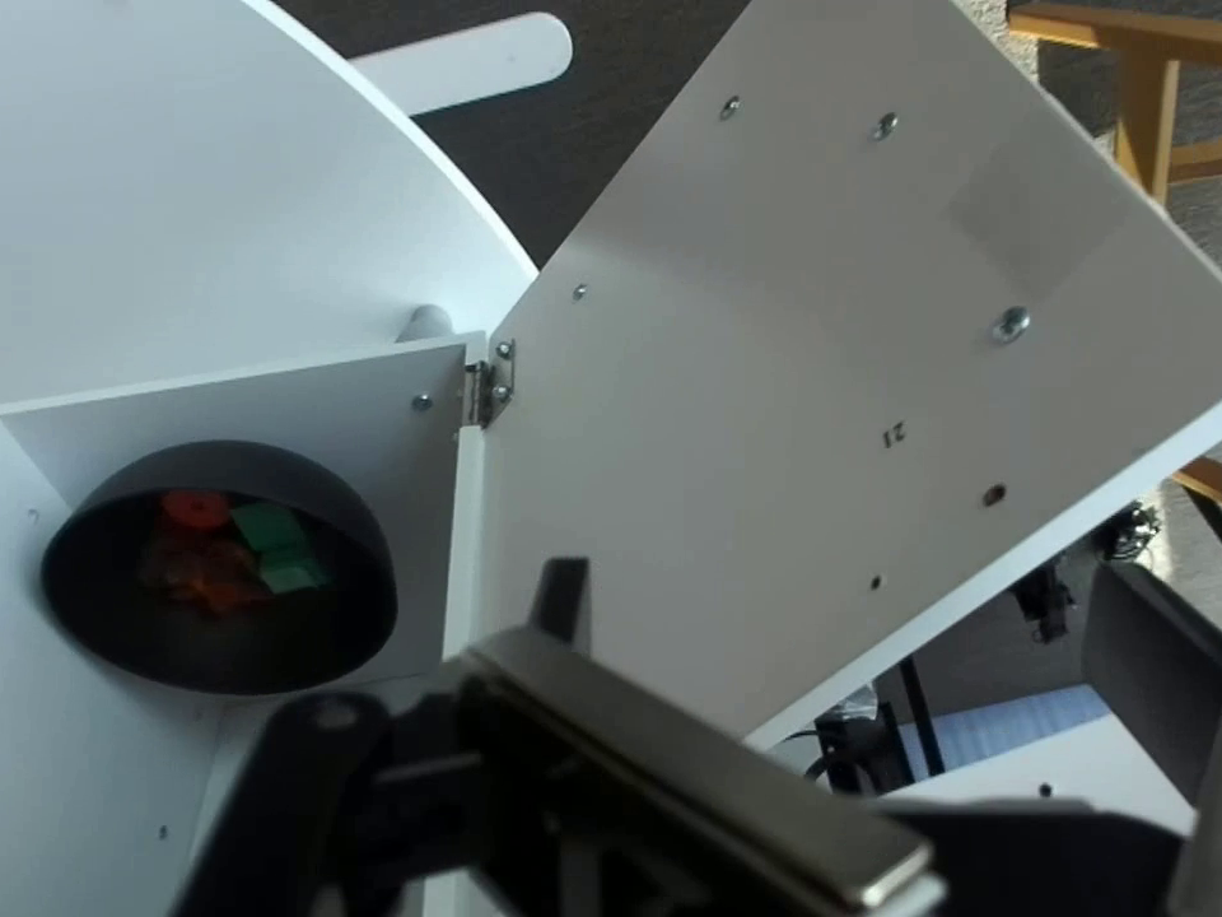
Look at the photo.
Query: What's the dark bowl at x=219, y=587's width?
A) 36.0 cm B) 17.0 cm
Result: B
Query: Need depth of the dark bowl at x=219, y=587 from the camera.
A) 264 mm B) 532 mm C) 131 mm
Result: B
